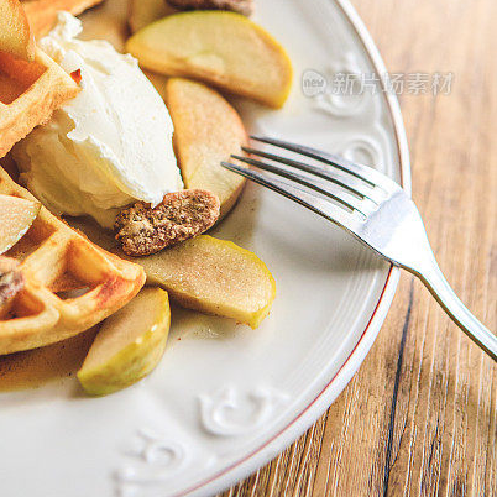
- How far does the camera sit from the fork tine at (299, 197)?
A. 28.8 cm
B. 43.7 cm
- B.
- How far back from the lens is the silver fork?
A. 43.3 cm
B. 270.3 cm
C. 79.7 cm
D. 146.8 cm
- A.
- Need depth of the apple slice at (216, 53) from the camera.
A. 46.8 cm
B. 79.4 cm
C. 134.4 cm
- A.
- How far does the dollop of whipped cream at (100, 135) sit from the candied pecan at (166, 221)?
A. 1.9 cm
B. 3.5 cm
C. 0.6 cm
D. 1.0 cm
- B.
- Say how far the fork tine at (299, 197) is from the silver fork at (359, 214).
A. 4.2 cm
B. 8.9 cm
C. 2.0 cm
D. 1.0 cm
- C.
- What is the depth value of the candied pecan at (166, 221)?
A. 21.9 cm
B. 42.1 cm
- B.
